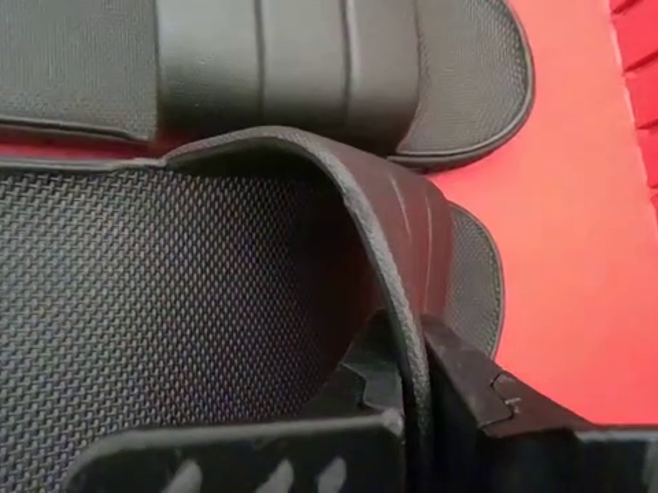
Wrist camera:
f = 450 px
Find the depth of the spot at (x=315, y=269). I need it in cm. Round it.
15

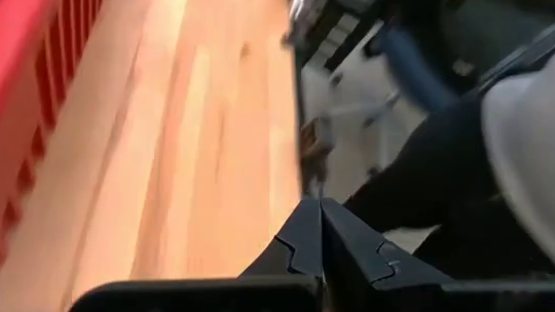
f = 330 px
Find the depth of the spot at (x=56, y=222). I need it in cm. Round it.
29

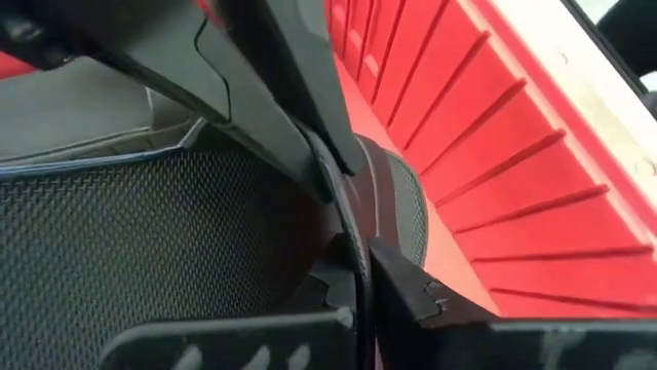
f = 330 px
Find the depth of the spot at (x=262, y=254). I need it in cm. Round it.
13

